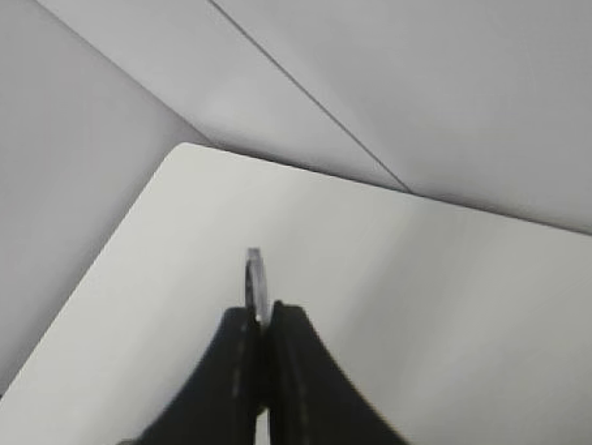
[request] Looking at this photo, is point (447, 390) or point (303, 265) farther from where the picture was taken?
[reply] Point (303, 265).
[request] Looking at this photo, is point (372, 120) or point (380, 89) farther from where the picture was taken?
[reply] Point (372, 120).
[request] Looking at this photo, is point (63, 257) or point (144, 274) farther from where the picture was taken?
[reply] Point (63, 257).
